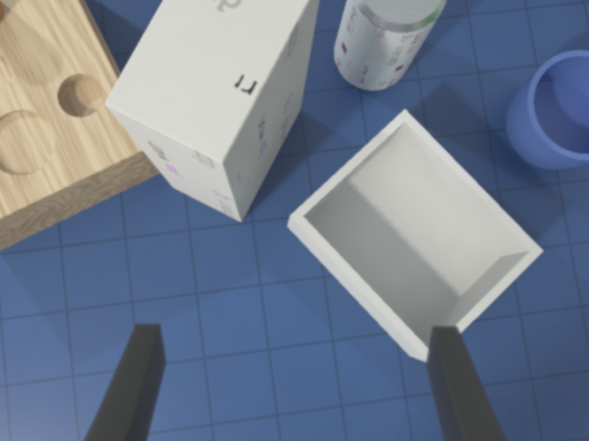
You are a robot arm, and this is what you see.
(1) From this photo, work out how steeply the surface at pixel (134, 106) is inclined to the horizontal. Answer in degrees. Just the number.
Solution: 0
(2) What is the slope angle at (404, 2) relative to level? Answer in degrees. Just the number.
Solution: 0
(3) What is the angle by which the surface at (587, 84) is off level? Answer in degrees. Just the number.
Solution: 84
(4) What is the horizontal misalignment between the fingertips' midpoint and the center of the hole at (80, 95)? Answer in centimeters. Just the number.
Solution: 21.5
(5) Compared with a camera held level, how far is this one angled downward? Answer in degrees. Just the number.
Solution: 82
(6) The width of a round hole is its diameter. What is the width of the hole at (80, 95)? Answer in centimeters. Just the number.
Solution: 3.3
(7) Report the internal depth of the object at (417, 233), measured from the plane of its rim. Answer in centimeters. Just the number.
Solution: 5.7
